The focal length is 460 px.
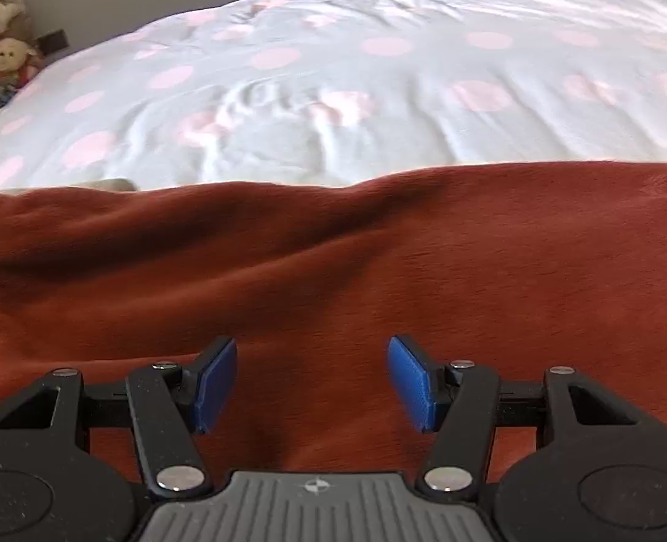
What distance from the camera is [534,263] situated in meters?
0.261

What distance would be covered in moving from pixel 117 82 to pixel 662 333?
74.6 centimetres

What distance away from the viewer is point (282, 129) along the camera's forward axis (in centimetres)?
43.9

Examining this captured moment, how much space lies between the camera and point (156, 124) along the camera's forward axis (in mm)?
485

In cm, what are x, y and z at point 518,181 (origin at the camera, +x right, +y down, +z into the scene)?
(13.7, -6.4, 31.4)

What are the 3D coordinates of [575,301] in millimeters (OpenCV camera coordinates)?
(139, 20, 238)

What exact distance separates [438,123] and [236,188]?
0.241 meters

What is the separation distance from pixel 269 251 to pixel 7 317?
151mm

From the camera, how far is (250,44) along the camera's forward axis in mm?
630

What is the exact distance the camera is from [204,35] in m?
0.699

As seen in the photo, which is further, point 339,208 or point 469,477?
point 339,208

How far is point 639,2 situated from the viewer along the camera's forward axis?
0.698 metres

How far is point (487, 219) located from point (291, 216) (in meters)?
0.130

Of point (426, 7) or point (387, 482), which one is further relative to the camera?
point (426, 7)

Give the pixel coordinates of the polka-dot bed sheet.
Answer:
(375,85)

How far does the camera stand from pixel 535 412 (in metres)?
0.092

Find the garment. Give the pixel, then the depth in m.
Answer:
(375, 269), 0.266 m

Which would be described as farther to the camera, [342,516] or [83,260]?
[83,260]

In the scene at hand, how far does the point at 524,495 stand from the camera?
5.8 centimetres
